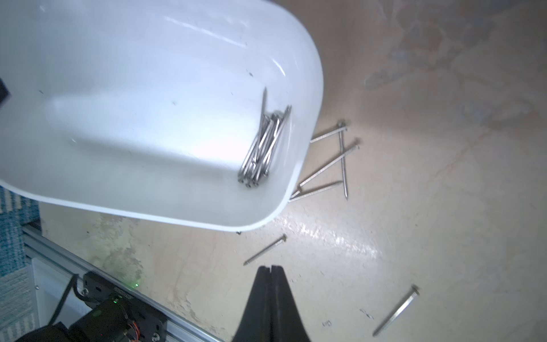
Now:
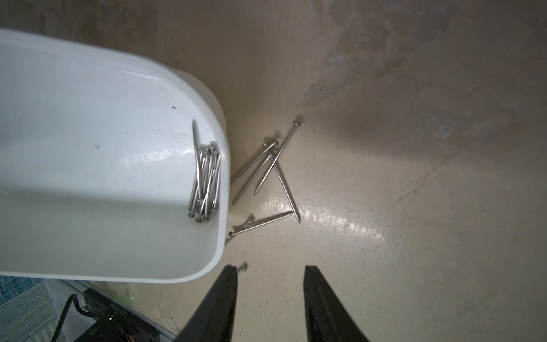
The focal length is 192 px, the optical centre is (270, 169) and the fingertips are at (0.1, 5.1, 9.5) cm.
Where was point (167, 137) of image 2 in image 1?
[237, 103]
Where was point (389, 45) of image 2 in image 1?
[441, 47]
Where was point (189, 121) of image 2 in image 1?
[260, 88]
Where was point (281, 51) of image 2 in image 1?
[351, 44]
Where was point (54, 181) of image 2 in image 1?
[120, 135]
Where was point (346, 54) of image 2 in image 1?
[407, 51]
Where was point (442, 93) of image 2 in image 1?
[479, 85]
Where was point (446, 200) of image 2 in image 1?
[478, 172]
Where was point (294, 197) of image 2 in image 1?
[346, 169]
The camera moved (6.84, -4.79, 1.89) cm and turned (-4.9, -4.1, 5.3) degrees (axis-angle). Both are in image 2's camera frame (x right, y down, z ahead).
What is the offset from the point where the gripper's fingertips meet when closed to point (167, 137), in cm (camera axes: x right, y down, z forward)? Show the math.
Match in image 1: (237, 103)
Lens distortion: small
Without the rotation = (237, 103) rotated by (4.9, 4.1, -5.3) degrees = (243, 88)
Parallax in x = 243 − 167 = 76 px
Pixels from centre = 243 − 270 = -27 px
Depth = (focal length × move right − pixels from centre × move ahead) / parallax = (192 × 6.84 − (-27) × 1.89) / 76 = (1313.28 − (-51.03)) / 76 = 1364.31 / 76 = 18.0 cm
Right of the camera ≈ -9.6 cm
Down from the camera ≈ -2.8 cm
Offset = (right, down, depth) − fingertips = (-9.6, -2.8, 18.0) − (0.1, 5.1, 9.5) = (-9.7, -7.9, 8.5) cm
Between the fingers? no
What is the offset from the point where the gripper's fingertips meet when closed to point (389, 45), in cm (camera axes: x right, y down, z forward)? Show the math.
Match in image 1: (441, 47)
Lens distortion: small
Without the rotation = (441, 47) rotated by (4.9, 4.1, -5.3) degrees = (466, -6)
Parallax in x = 466 − 389 = 77 px
Pixels from centre = 466 − 270 = 196 px
Depth = (focal length × move right − pixels from centre × move ahead) / parallax = (192 × 6.84 − 196 × 1.89) / 77 = (1313.28 − 370.44) / 77 = 942.84 / 77 = 12.2 cm
Right of the camera ≈ 7.6 cm
Down from the camera ≈ -7.4 cm
Offset = (right, down, depth) − fingertips = (7.6, -7.4, 12.2) − (0.1, 5.1, 9.5) = (7.5, -12.5, 2.7) cm
Between the fingers? no
